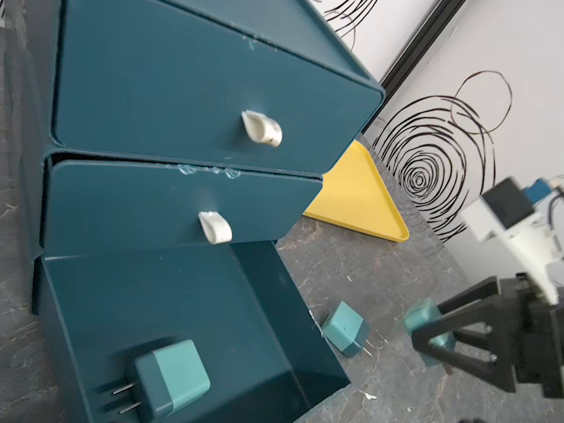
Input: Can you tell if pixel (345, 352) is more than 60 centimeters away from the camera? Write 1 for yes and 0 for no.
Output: 0
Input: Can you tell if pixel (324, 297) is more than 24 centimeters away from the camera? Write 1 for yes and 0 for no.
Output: 1
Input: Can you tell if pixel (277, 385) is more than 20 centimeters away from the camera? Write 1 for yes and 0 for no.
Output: 1
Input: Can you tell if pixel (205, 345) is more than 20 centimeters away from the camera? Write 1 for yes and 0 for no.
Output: 1
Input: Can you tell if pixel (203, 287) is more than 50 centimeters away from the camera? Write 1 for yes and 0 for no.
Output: 0
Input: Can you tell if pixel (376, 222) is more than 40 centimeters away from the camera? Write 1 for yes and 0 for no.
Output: 1
